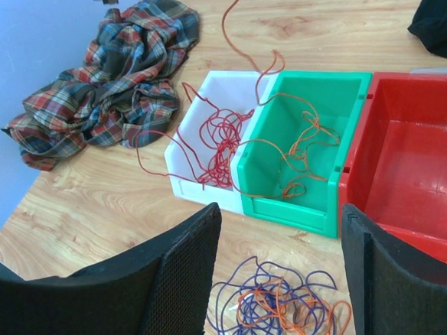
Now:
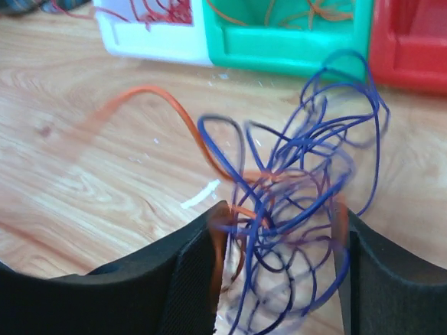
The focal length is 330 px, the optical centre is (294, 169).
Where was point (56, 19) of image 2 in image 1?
[131, 152]
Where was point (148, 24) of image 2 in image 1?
[203, 185]
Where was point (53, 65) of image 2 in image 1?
[132, 191]
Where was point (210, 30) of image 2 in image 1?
[244, 198]
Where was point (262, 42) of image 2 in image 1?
[276, 208]
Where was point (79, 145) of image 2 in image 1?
hidden
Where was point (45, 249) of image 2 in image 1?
out of view
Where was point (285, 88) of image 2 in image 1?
[292, 227]
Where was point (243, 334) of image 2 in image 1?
out of view
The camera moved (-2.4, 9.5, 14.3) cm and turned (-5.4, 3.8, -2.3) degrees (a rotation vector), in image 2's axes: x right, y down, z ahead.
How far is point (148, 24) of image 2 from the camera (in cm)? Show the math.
Match in image 1: (203, 185)
Lens distortion: small
Corrected for the turn = (203, 185) rotated by (5.4, -3.8, 2.3) degrees = (179, 150)
Disparity in y = 150 − 24 = 126 px
Pixels from centre = 150 − 169 = -19 px
Depth = (focal length × move down − pixels from centre × move ahead) ÷ disparity = (330 × 9.5 − (-19) × 14.3) ÷ 126 = (3135 − (-271.7)) ÷ 126 = 3406.7 ÷ 126 = 27.0 cm
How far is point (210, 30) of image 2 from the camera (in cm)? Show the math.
Match in image 1: (244, 198)
Lens distortion: small
Corrected for the turn = (244, 198) rotated by (5.4, -3.8, 2.3) degrees = (221, 164)
Disparity in y = 164 − 30 = 134 px
Pixels from centre = 164 − 169 = -5 px
Depth = (focal length × move down − pixels from centre × move ahead) ÷ disparity = (330 × 9.5 − (-5) × 14.3) ÷ 134 = (3135 − (-71.5)) ÷ 134 = 3206.5 ÷ 134 = 23.9 cm
